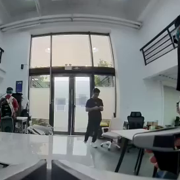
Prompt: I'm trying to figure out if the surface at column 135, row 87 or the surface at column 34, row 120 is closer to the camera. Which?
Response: The surface at column 34, row 120

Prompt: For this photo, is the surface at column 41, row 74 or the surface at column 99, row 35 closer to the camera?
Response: The surface at column 41, row 74

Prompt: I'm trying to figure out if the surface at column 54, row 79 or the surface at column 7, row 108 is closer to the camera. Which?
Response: The surface at column 7, row 108

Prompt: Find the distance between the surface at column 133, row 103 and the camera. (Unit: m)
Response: Around 4.25 m

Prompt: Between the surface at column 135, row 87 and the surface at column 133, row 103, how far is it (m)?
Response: Around 0.67 m

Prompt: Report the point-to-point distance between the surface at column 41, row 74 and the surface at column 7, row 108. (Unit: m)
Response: Around 2.44 m

